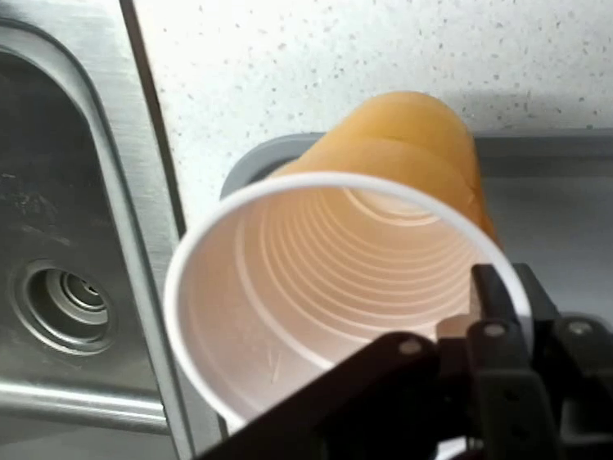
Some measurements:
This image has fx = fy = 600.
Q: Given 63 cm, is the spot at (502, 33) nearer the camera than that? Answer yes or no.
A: yes
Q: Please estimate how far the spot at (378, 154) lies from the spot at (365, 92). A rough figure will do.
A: approx. 19 cm
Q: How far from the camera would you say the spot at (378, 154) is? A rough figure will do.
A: approx. 14 cm
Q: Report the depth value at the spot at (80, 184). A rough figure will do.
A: approx. 49 cm
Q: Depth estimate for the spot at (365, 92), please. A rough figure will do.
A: approx. 32 cm
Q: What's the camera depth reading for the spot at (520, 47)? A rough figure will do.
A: approx. 29 cm
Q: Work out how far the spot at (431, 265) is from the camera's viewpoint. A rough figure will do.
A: approx. 22 cm
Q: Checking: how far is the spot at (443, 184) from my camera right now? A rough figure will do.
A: approx. 14 cm
